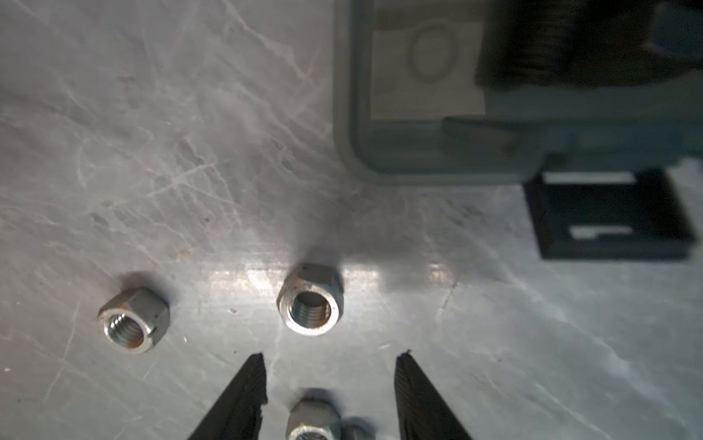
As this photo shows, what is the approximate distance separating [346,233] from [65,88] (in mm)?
116

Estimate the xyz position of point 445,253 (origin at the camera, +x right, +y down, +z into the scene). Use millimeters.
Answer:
(37, 13, 114)

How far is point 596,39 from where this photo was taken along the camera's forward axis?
0.073m

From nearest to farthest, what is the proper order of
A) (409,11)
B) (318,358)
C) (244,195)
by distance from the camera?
(409,11), (244,195), (318,358)

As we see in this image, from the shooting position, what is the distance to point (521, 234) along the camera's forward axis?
112 millimetres

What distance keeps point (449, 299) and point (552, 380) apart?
0.212 ft

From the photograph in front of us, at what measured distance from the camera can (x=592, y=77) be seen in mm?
81

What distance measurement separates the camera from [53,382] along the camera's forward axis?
0.138m

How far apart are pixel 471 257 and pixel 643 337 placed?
0.084 meters

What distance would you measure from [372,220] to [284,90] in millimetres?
55

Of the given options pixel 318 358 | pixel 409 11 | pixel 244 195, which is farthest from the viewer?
pixel 318 358

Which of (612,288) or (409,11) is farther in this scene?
(612,288)

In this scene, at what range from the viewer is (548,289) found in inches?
4.72

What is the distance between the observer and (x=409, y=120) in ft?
0.312

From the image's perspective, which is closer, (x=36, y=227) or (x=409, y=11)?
(x=409, y=11)

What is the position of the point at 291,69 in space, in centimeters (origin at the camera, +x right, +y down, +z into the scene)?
(-2.1, -4.8, 9.1)

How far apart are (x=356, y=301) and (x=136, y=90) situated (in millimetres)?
114

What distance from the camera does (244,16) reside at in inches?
3.39

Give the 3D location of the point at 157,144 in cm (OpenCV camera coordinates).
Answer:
(-7.4, -2.7, 9.9)

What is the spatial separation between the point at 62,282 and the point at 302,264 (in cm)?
11.4

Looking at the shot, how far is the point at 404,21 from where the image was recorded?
84 mm

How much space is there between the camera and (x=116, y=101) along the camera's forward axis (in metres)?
0.093

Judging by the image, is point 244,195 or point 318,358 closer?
point 244,195
